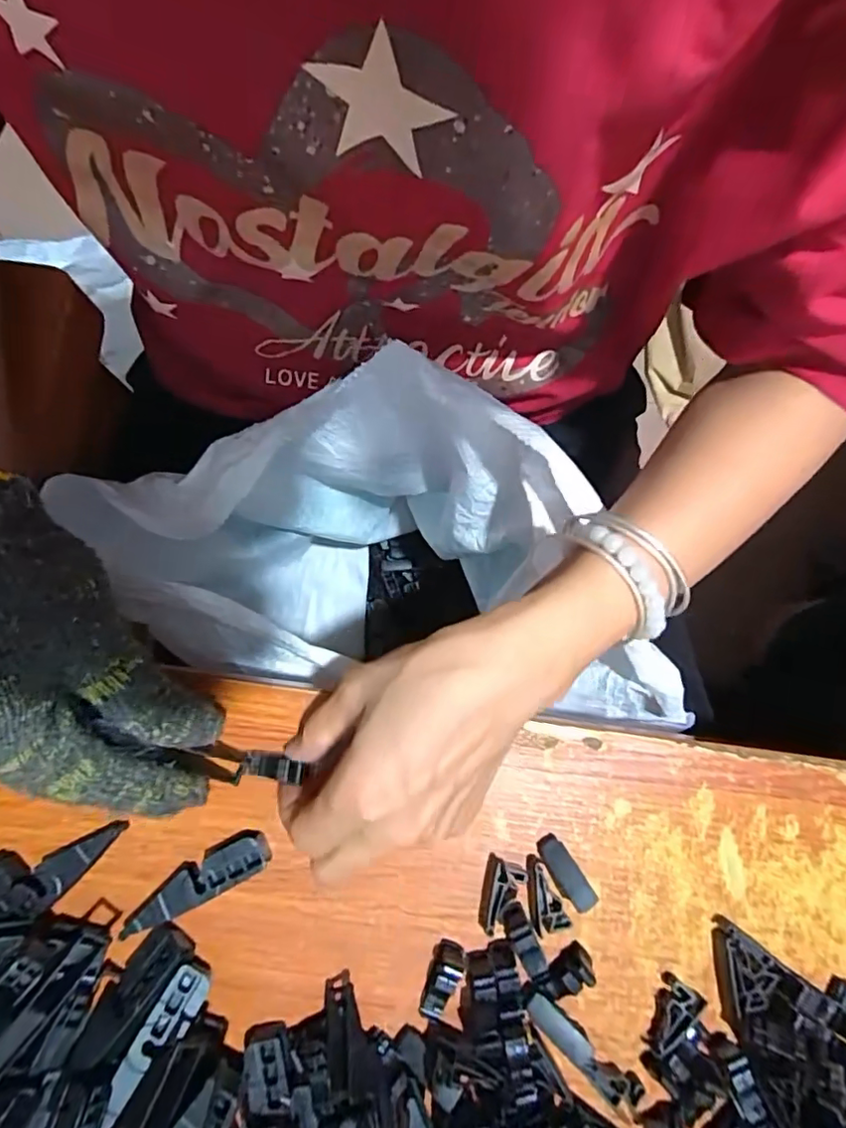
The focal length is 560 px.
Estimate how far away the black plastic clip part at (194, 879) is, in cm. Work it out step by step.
Edges: (118, 934), (271, 850)
Physical span ≈ 7.7 cm
Span in pixels = √((271 - 118)² + (934 - 850)²) = 175 px
Distance from the camera = focal length · physical span / span in pixels = 560 · 7.7 / 175 = 24.6 cm
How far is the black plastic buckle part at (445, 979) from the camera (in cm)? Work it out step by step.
Edges: (454, 941), (432, 1019)
Physical span ≈ 3.5 cm
Span in pixels = √((454 - 432)² + (1019 - 941)²) = 81 px
Distance from the camera = focal length · physical span / span in pixels = 560 · 3.5 / 81 = 24.2 cm
